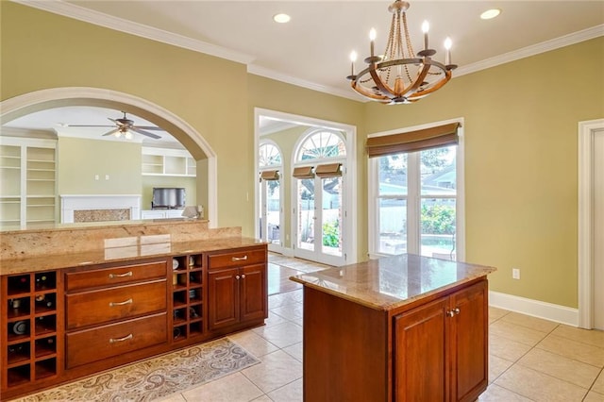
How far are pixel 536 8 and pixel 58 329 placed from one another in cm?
479

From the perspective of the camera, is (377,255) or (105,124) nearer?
(377,255)

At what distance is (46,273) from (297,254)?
5249mm

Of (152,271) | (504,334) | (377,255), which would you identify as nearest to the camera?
(152,271)

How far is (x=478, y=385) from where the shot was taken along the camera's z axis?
218 cm

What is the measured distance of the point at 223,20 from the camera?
308cm

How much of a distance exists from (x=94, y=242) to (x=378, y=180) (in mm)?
4243

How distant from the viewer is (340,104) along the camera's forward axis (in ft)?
17.4

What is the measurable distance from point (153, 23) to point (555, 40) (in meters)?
4.25

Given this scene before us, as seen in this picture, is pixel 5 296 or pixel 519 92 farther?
pixel 519 92

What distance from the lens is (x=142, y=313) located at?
2723 mm

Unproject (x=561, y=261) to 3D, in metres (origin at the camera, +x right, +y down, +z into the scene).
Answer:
(2.89, 0.68, 3.55)

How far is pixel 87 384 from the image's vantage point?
2.41m

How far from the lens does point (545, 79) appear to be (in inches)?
143

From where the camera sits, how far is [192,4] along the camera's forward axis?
9.18 feet

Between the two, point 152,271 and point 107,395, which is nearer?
point 107,395

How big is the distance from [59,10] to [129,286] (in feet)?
8.18

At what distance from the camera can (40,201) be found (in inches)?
298

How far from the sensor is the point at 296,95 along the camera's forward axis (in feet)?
15.6

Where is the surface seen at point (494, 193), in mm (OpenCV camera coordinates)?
(2458, -91, 4070)

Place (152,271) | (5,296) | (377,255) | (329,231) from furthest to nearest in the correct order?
(329,231) → (377,255) → (152,271) → (5,296)

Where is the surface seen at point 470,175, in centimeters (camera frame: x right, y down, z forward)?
(227, -35, 429)

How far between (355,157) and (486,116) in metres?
2.07
